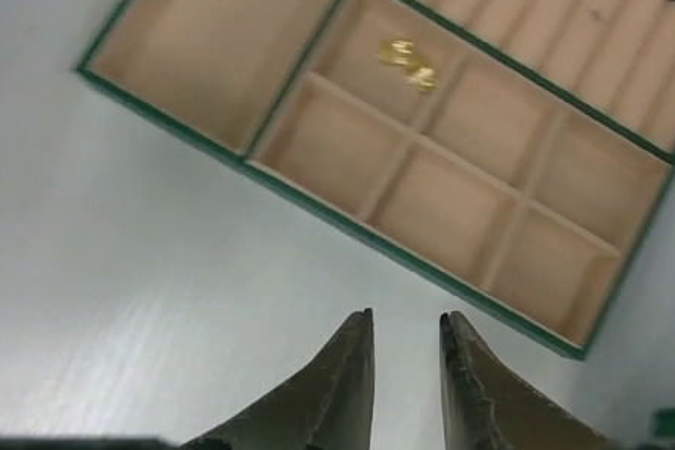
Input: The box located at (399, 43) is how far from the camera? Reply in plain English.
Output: From where the picture was taken, the box located at (399, 43) is about 261 mm away.
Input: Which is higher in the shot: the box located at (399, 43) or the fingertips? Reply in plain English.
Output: The box located at (399, 43) is higher in the shot.
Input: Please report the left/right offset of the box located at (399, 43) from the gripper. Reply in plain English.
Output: Relative to the jaws, the side-to-side position of the box located at (399, 43) is 4 mm left.
